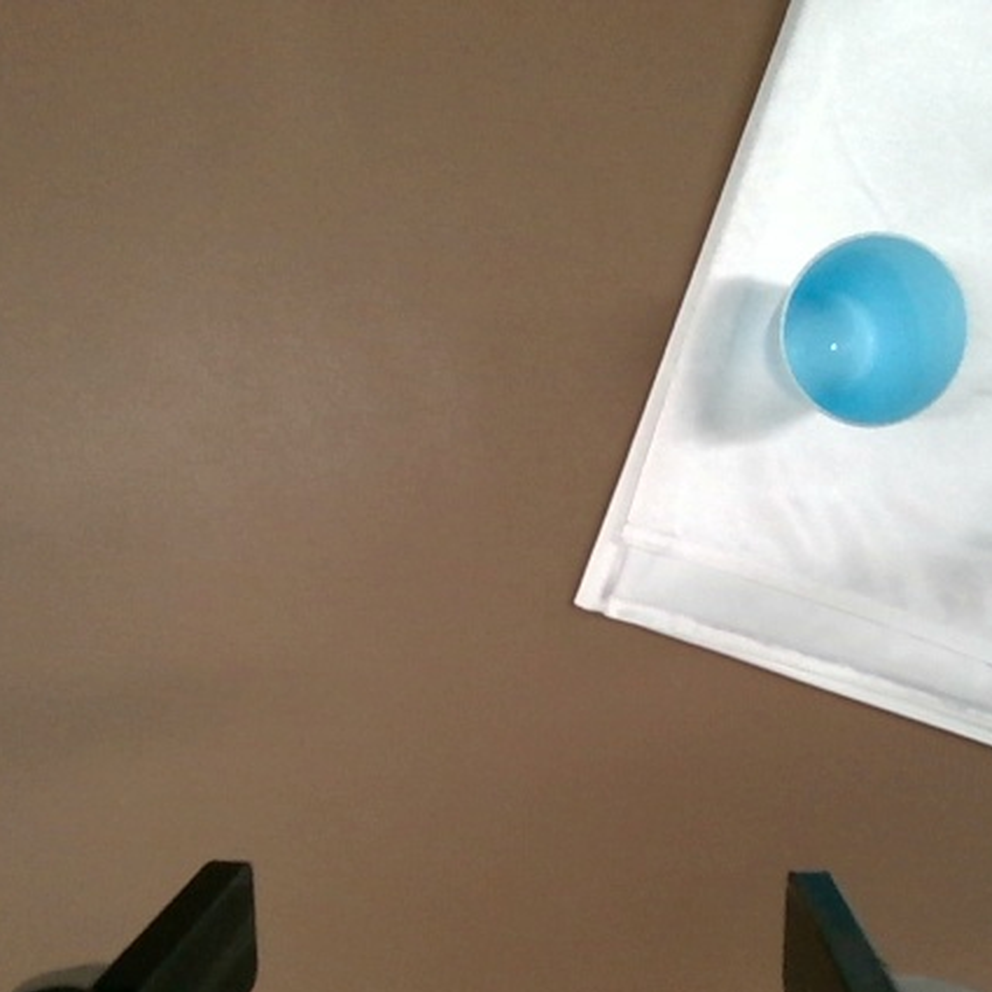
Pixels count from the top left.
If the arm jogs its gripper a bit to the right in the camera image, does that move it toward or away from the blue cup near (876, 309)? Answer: toward
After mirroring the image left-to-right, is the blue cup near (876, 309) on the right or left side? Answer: left
